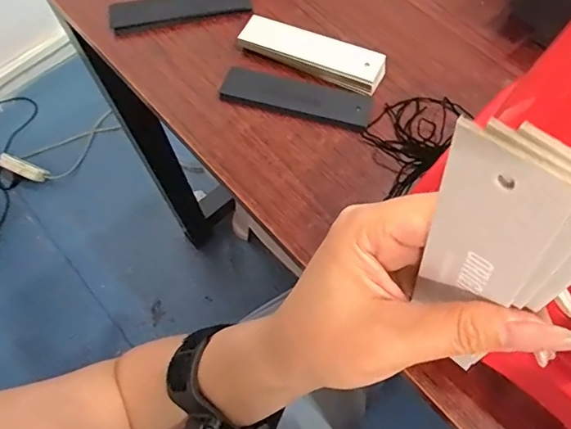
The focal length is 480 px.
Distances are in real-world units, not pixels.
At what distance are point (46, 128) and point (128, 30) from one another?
105.9cm

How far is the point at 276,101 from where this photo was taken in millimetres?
405

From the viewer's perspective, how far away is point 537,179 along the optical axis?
107 millimetres

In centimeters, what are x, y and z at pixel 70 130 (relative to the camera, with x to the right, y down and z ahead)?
(-61.4, -24.0, 137.3)

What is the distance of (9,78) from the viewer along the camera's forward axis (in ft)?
4.33

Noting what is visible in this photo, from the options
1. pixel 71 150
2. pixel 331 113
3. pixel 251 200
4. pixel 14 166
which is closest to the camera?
pixel 251 200

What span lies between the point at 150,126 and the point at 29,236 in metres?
0.59

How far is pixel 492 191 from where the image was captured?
0.396 feet

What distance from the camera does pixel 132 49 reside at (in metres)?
0.44

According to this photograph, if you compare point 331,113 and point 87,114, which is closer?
point 331,113

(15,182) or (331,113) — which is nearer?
(331,113)

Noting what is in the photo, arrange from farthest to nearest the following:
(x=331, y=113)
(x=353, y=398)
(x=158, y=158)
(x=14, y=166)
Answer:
(x=14, y=166), (x=158, y=158), (x=353, y=398), (x=331, y=113)

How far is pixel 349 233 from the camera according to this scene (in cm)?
17.4

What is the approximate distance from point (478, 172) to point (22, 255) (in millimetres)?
1241

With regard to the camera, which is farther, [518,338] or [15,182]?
[15,182]

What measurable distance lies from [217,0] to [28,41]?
3.394 ft

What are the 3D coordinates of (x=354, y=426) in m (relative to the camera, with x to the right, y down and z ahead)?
(0.075, 0.229, 0.519)

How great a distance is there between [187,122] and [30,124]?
3.751 feet

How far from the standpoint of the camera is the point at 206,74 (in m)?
0.42

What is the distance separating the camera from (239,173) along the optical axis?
37.8 cm

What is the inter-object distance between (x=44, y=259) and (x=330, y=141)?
3.339 ft

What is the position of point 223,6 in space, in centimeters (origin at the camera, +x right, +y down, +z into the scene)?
(-5.8, -19.6, 45.3)

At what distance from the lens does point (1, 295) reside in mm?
1123
